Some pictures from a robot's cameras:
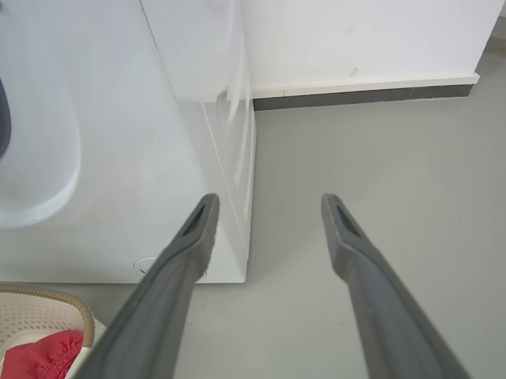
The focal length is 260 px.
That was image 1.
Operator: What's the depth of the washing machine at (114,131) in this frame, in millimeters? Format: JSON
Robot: {"value_mm": 217}
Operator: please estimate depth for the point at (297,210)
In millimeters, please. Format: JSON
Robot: {"value_mm": 589}
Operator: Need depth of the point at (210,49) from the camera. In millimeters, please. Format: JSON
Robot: {"value_mm": 305}
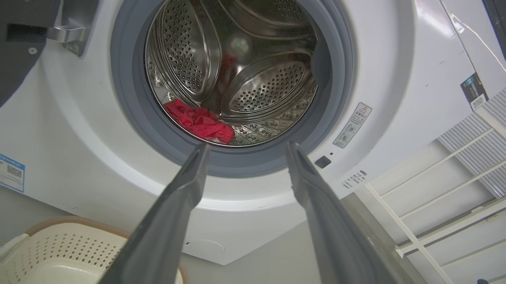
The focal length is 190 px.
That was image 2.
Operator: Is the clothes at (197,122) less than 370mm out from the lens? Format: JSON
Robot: {"value": false}
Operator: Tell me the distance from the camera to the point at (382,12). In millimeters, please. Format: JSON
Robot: {"value_mm": 225}
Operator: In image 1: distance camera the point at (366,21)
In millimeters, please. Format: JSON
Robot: {"value_mm": 660}
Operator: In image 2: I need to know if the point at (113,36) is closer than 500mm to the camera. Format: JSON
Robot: {"value": true}
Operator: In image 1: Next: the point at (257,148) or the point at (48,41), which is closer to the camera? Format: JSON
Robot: {"value": "point at (48,41)"}
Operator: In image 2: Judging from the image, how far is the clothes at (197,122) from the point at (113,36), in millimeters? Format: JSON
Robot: {"value_mm": 249}
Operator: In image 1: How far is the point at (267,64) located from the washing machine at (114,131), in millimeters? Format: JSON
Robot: {"value_mm": 664}
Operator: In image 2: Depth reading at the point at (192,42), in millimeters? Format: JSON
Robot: {"value_mm": 609}
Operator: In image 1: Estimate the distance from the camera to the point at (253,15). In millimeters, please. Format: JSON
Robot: {"value_mm": 679}
